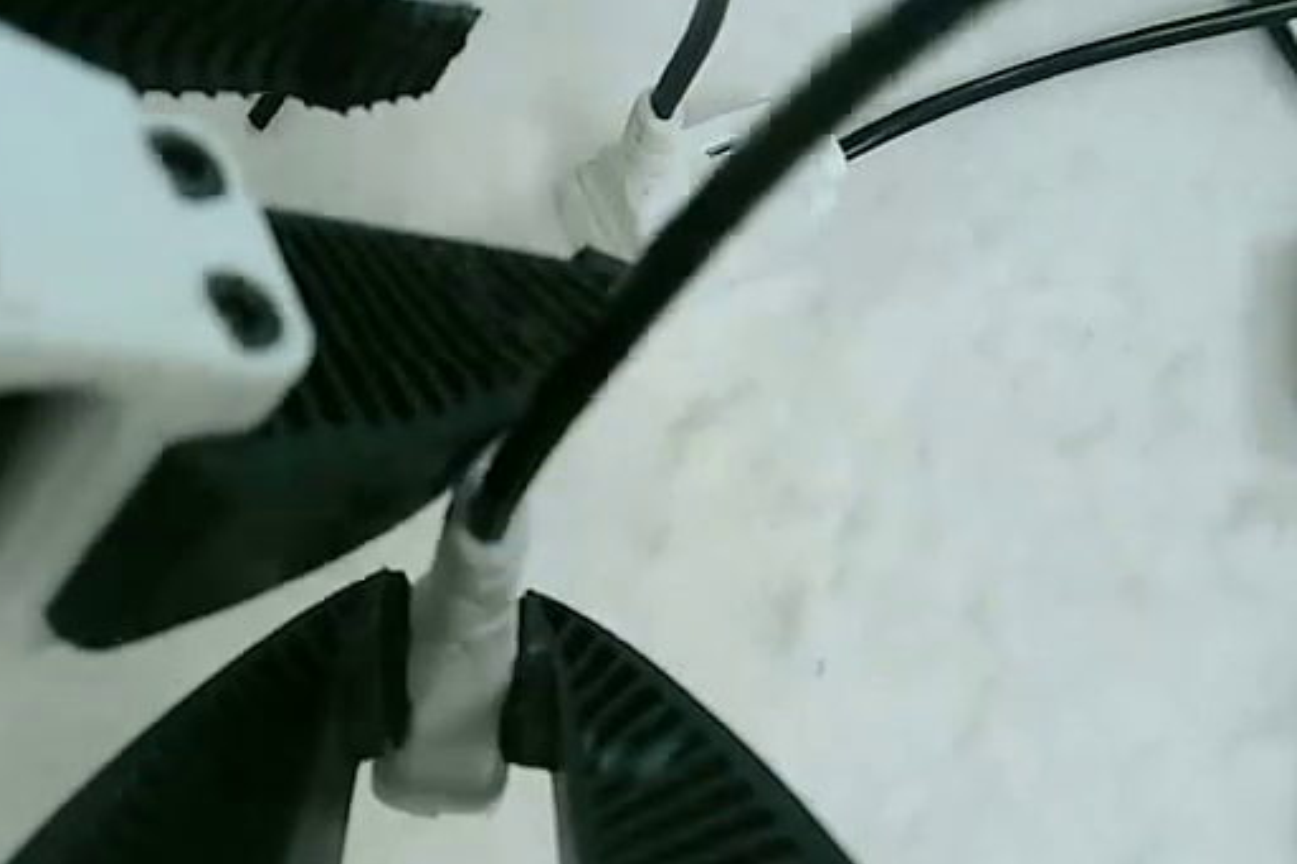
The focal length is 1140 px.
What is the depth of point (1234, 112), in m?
0.258
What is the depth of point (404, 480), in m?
0.090
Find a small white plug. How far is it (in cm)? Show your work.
Location: (449, 768)
Opposite edges: (410, 641), (512, 663)
Size in the image = sqrt((512 - 410)^2 + (663 - 641)^2) = 104 px
Physical size ≈ 1.1 cm
Distance = focal length * physical size / size in the image = 1140 * 1.1 / 104 = 12.1 cm
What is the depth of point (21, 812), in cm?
21.8
